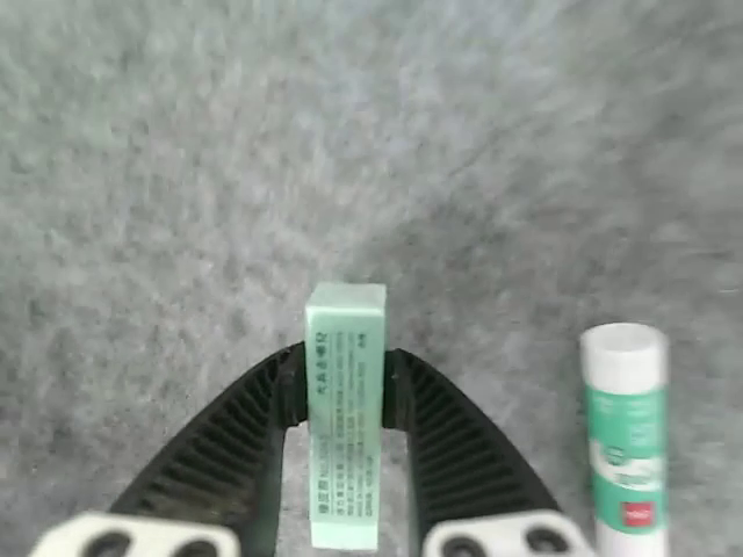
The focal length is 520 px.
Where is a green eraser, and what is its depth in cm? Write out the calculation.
Pixel: (345, 429)
Edge pixels: (309, 415), (381, 417)
Size in the image = √((381 - 309)² + (417 - 415)²) = 72 px
Actual size ≈ 1.7 cm
Distance from the camera = focal length × actual size / size in the image = 520 × 1.7 / 72 = 12.3 cm
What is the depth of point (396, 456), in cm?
16.2
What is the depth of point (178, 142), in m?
0.134
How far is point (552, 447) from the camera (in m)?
0.164
